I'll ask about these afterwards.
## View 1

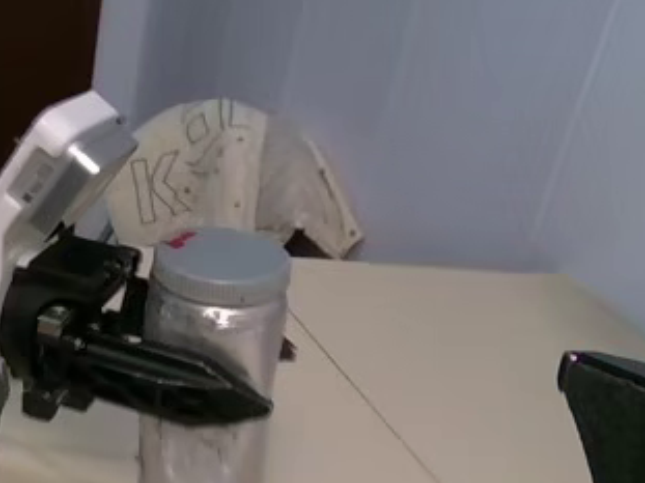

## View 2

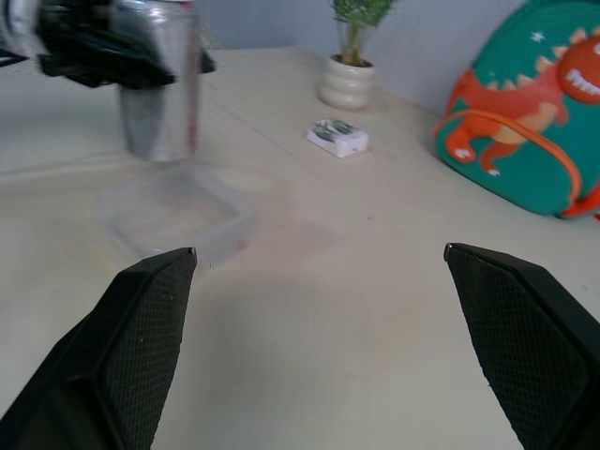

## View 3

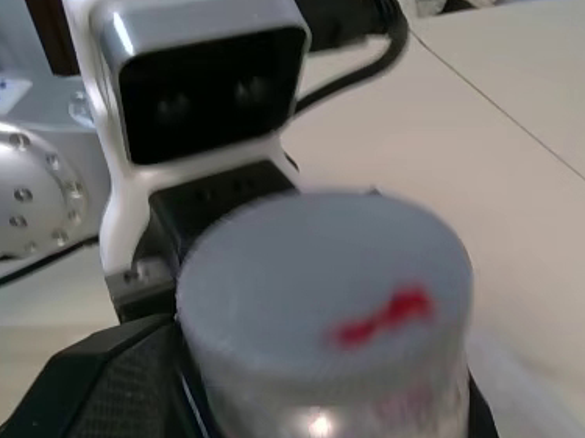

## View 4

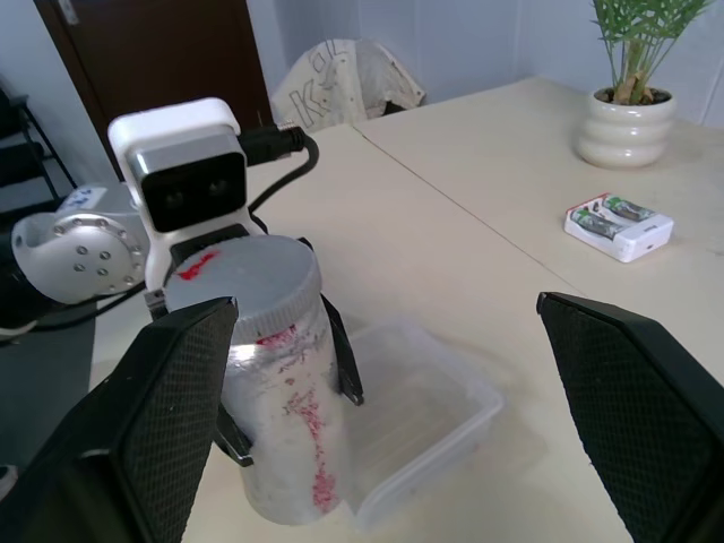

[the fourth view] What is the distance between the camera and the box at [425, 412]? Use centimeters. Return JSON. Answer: {"estimate_cm": 30.6}
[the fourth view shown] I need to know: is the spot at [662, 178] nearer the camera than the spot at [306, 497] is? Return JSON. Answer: {"estimate": false}
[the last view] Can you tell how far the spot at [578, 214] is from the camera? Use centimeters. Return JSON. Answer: {"estimate_cm": 43.2}
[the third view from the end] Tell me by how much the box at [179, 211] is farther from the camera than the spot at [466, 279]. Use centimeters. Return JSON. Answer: {"estimate_cm": 28.2}
